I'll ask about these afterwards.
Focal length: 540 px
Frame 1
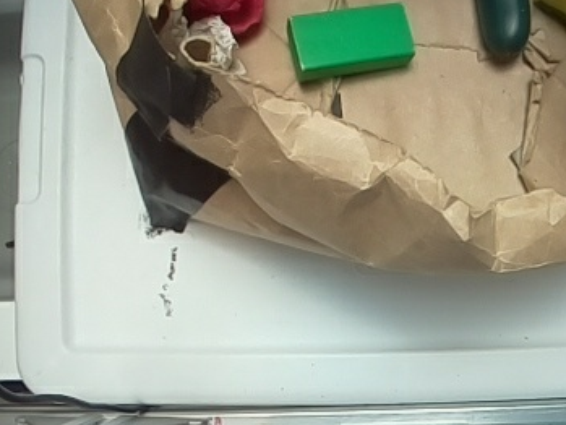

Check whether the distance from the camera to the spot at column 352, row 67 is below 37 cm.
yes
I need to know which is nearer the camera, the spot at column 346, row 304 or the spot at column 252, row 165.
the spot at column 252, row 165
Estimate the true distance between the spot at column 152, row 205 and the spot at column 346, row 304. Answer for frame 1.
10.8 cm
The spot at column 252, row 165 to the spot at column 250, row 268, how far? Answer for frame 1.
9.1 cm
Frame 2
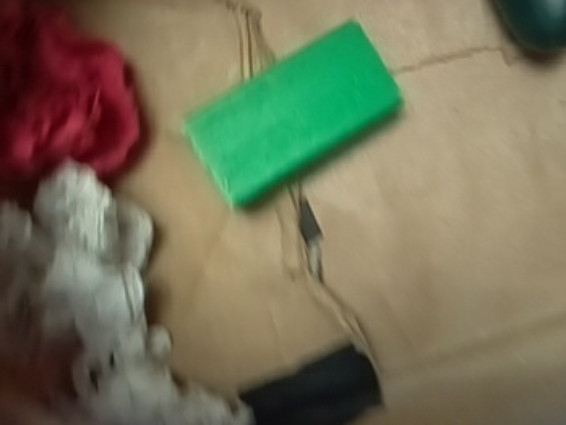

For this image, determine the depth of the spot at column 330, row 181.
17.3 cm
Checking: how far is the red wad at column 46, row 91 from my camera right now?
15.4 cm
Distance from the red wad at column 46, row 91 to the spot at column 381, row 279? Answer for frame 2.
11.2 cm
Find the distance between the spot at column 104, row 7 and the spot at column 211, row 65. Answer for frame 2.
3.8 cm
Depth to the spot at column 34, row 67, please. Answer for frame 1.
30.3 cm
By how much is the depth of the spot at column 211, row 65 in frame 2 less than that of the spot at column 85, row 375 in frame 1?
9.3 cm
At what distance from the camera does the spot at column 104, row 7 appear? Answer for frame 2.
17.9 cm
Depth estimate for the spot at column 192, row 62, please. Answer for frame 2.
17.9 cm
